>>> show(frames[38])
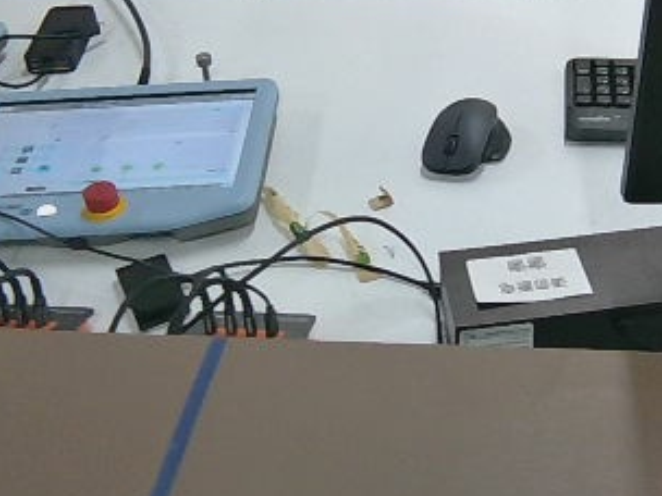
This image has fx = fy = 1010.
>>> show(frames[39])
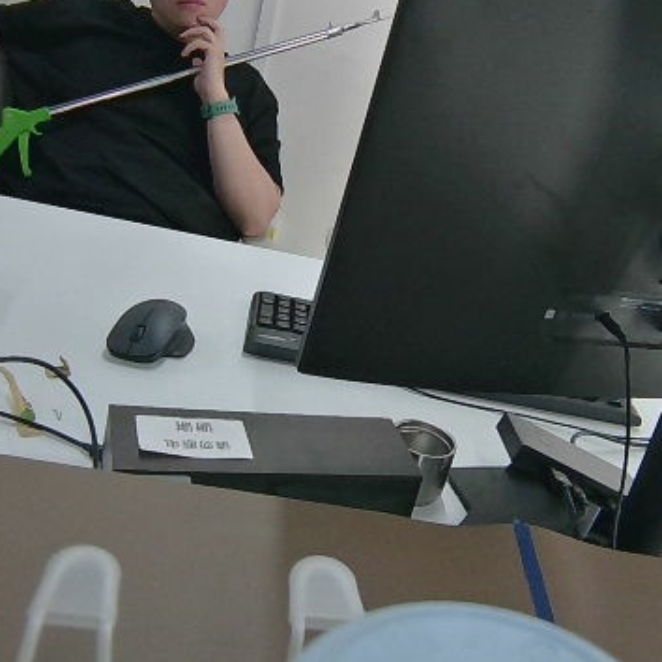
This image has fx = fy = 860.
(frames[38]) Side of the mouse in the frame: right.
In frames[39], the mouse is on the left.
